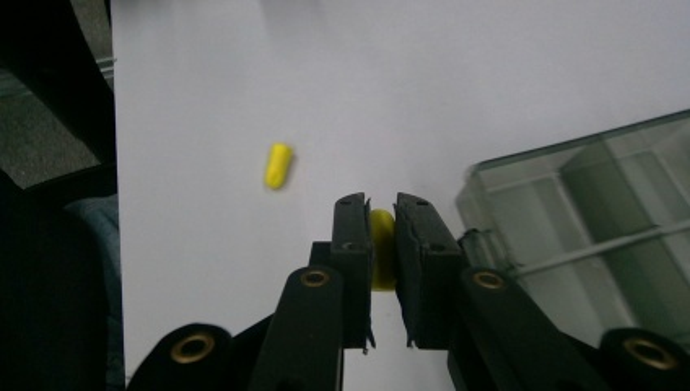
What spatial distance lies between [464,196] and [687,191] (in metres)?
0.125

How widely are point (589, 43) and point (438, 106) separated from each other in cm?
11.9

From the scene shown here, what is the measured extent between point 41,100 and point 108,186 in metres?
0.105

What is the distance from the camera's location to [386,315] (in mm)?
178

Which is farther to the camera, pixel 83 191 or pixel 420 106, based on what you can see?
pixel 83 191

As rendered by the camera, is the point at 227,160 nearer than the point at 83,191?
Yes

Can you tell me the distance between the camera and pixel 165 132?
222mm

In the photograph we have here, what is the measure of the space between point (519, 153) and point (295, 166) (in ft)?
0.394

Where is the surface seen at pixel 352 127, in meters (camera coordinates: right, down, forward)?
(0.005, -0.042, 0.220)

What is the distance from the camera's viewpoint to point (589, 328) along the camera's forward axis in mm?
173

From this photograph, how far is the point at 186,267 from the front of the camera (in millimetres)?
190

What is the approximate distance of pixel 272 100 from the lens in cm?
22.9

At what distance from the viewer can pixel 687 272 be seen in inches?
7.10

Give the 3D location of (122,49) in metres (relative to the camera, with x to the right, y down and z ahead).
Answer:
(-0.156, -0.103, 0.248)

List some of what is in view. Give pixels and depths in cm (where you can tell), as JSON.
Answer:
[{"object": "small yellow capsule", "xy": [379, 245]}, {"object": "box", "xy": [586, 227], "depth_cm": 18.8}]

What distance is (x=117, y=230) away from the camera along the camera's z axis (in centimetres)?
28.1

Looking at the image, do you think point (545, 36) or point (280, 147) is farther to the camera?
point (545, 36)

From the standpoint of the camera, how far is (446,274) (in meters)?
0.064
